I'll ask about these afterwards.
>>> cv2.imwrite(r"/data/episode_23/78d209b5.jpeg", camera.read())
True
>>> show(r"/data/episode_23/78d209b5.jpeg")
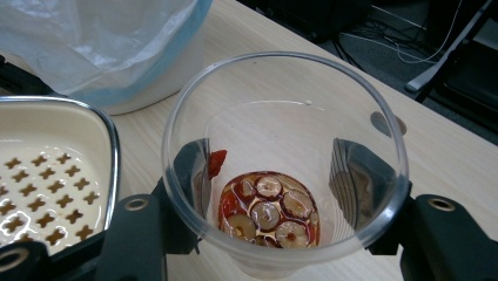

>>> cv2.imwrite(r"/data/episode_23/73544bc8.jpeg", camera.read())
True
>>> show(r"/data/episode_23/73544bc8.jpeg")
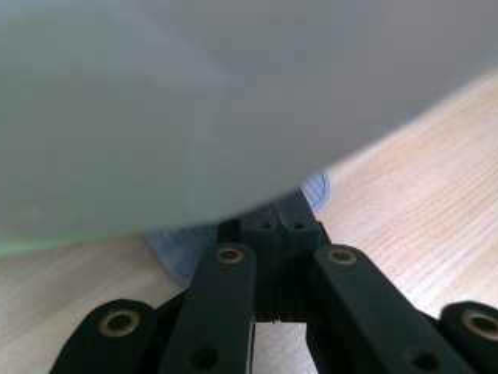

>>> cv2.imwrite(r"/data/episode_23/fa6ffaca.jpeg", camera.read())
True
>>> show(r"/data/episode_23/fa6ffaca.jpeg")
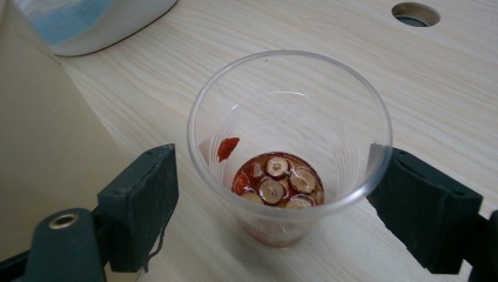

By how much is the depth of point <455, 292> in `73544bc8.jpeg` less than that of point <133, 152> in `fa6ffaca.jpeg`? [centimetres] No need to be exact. 6
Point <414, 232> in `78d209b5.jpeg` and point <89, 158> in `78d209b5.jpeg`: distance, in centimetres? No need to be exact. 16
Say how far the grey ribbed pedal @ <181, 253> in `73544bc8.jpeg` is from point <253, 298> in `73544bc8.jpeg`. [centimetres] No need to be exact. 5
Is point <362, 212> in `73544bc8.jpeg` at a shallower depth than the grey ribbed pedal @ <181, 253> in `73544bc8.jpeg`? no
